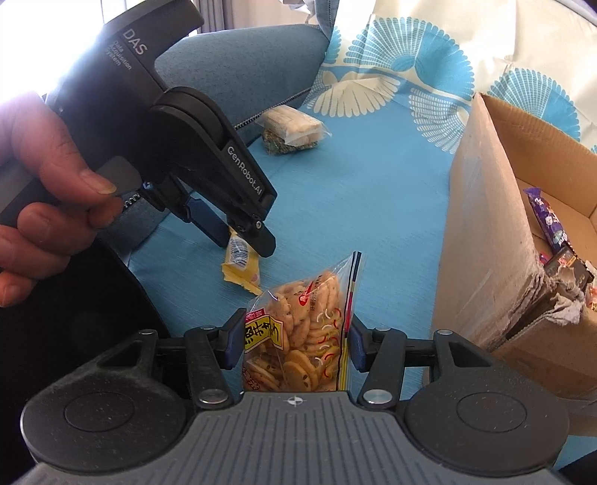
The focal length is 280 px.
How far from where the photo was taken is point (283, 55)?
0.380 m

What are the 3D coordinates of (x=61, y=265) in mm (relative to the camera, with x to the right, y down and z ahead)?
(-116, 8, 101)

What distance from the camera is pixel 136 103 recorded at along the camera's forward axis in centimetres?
9.3

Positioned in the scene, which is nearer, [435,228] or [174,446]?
[174,446]

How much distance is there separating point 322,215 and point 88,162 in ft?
0.730

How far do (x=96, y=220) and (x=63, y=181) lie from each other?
0.027m

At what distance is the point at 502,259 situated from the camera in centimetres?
10.8

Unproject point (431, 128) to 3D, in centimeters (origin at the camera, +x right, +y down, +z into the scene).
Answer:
(25.1, -22.5, 43.4)

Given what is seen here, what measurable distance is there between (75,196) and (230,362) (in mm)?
91

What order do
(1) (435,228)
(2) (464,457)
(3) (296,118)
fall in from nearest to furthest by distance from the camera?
(2) (464,457) → (1) (435,228) → (3) (296,118)

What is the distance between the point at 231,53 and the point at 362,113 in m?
0.252

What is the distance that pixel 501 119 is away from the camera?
10.72 inches

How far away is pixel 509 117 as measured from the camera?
263mm

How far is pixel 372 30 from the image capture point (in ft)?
1.343

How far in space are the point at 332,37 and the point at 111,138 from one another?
58.3cm

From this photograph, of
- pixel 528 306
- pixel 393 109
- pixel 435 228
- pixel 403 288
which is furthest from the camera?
pixel 393 109

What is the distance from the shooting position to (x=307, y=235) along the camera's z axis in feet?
0.867

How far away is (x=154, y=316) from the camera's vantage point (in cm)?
18.3

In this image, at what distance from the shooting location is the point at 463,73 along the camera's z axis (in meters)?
0.394

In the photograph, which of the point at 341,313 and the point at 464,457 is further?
the point at 341,313

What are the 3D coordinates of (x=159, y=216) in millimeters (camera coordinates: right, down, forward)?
(-145, -36, 271)

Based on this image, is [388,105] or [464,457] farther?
[388,105]

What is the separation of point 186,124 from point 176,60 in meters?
0.235
